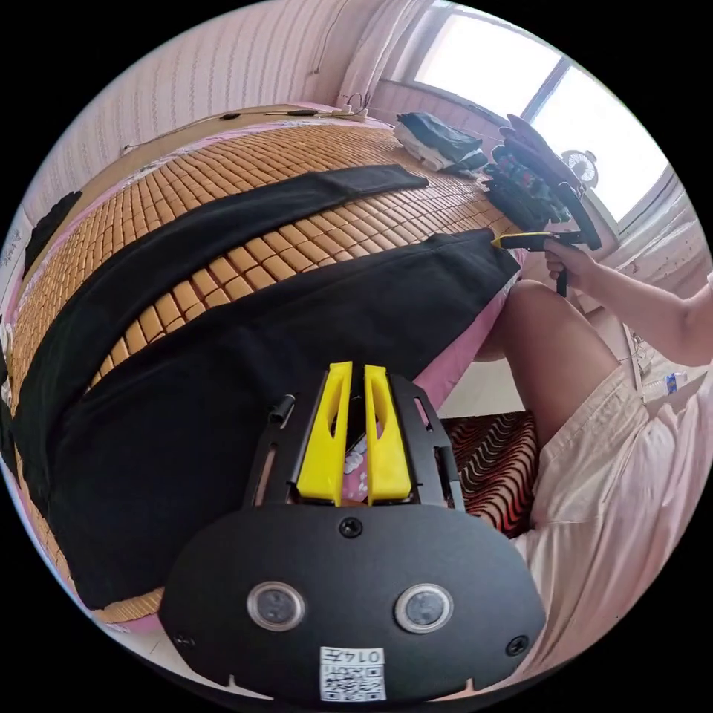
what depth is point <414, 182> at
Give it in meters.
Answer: ~0.379 meters
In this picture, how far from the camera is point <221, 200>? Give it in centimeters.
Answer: ~22.0 centimeters
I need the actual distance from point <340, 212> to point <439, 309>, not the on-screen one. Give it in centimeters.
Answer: ~21.1 centimeters
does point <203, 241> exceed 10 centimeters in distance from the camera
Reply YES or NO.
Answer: YES
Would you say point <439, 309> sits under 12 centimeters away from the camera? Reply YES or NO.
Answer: NO
